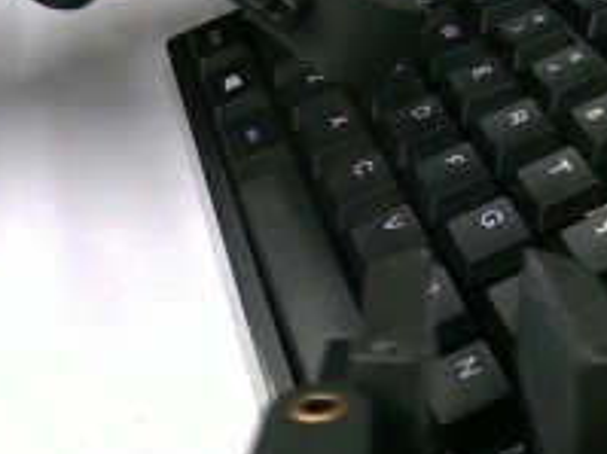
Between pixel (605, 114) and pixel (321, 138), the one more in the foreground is pixel (605, 114).
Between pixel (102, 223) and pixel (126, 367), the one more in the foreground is pixel (126, 367).
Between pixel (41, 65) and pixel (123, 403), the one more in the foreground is pixel (123, 403).
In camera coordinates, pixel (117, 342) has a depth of 0.172 m.
